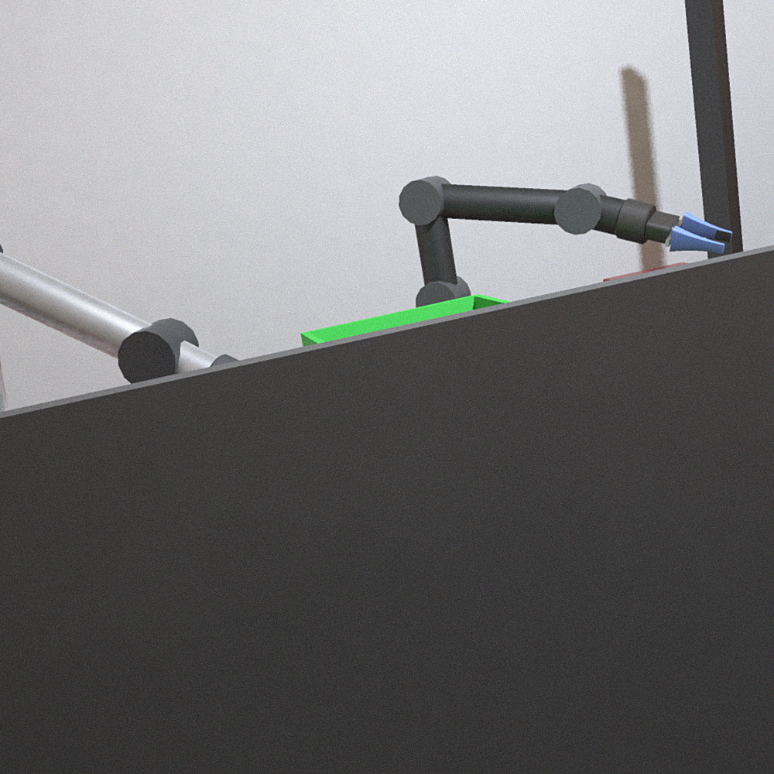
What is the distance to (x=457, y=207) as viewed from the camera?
1637mm

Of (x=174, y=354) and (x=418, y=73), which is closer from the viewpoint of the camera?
(x=174, y=354)

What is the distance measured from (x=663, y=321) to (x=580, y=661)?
267 mm

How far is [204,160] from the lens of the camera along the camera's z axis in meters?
3.62

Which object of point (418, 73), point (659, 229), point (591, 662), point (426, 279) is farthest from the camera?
point (418, 73)

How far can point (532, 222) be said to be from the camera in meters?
1.63

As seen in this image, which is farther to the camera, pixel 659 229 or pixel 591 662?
pixel 659 229

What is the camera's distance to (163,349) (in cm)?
108.2

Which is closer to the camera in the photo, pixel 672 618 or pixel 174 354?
pixel 672 618

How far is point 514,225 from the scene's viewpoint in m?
3.70

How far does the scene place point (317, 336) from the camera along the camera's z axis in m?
1.49

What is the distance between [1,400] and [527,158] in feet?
9.27

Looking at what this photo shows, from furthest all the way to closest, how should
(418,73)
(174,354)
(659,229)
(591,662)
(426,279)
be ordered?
(418,73) → (426,279) → (659,229) → (174,354) → (591,662)

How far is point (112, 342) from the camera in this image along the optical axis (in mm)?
1099

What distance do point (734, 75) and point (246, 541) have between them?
3.49 meters

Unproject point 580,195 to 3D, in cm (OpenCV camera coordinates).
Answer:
(31.6, -31.2, 156.9)

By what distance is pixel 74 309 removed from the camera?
1095mm

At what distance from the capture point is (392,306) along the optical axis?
376.4 centimetres

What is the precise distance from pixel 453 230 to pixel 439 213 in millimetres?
2094

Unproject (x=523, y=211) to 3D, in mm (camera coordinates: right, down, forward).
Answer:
(229, -294, 1613)

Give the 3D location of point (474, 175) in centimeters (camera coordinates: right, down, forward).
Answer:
(33.0, -80.3, 365.5)

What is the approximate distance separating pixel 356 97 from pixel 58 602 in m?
3.19

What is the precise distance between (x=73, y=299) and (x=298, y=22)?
271.0 cm
